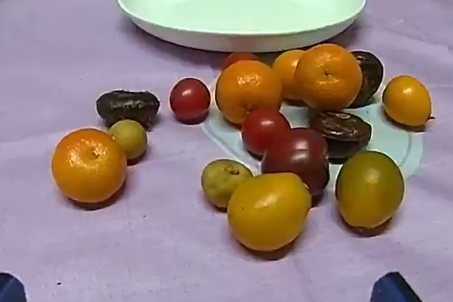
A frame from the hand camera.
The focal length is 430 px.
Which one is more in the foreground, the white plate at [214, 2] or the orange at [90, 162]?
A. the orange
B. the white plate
A. the orange
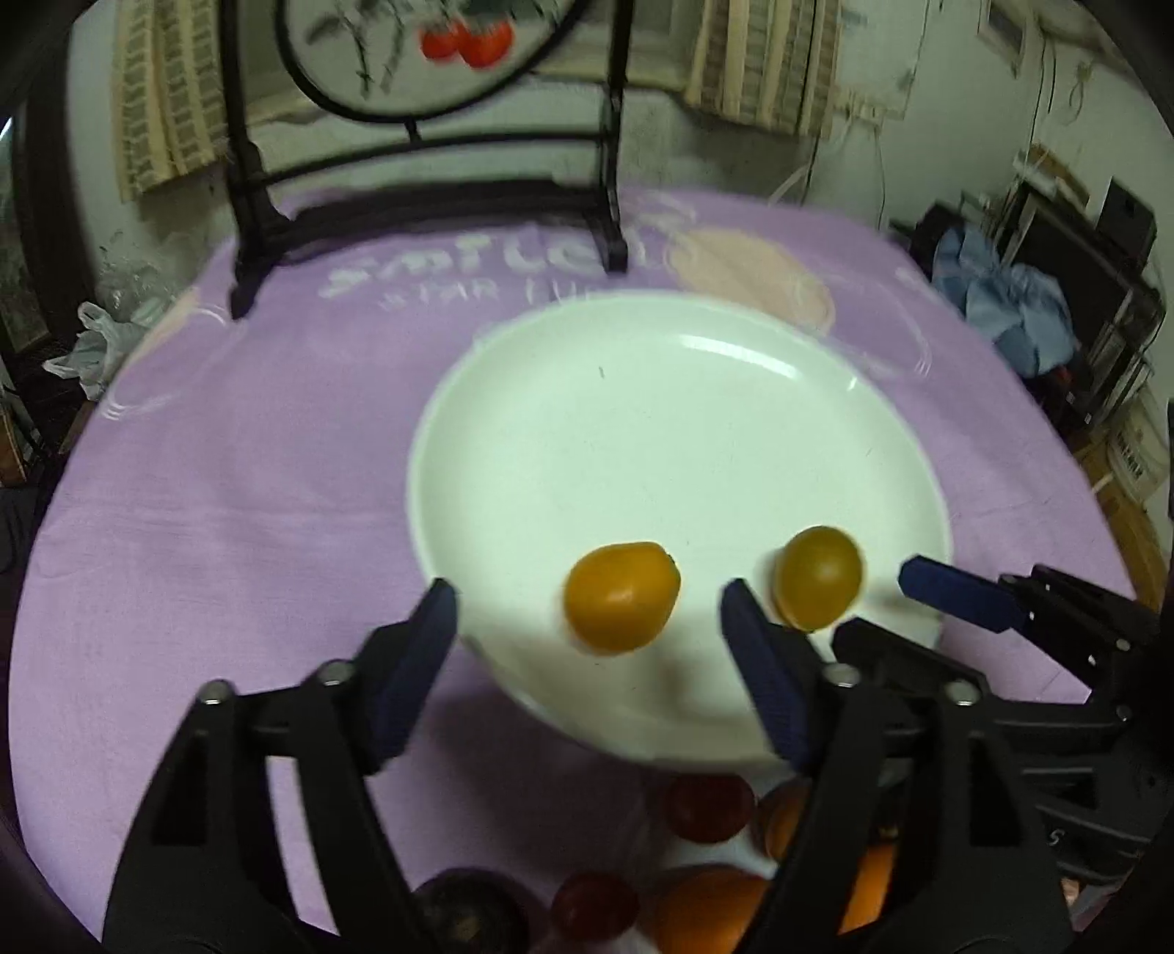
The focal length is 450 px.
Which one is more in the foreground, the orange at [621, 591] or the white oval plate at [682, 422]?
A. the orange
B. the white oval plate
A. the orange
